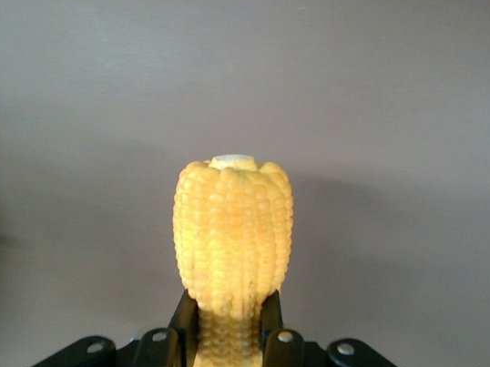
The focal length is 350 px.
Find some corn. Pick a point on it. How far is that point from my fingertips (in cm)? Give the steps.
Where the fingertips would meet: at (233, 310), depth: about 16.4 cm
Corn: at (232, 208), depth: about 13.7 cm
Ahead = object depth - fingertip depth = 13.7 - 16.4 = -2.7 cm
Right of the fingertips: about 0.2 cm
Down from the fingertips: about -5.0 cm
Distance = sqrt(ahead^2 + right^2 + down^2) = sqrt((-2.7)^2 + 0.2^2 + (-5.0)^2) = 5.7 cm
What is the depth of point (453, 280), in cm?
30.2
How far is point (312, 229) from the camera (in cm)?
29.6
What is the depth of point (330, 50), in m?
0.272
